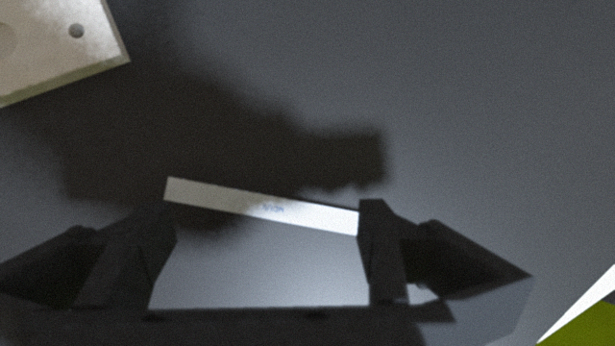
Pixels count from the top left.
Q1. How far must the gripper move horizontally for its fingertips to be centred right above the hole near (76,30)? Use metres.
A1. 0.116

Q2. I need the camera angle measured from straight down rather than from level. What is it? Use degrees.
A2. 5

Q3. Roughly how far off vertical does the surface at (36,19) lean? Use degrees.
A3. 90

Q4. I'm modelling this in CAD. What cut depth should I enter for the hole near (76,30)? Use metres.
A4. 0.008

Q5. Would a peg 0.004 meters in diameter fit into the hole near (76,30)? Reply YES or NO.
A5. YES.

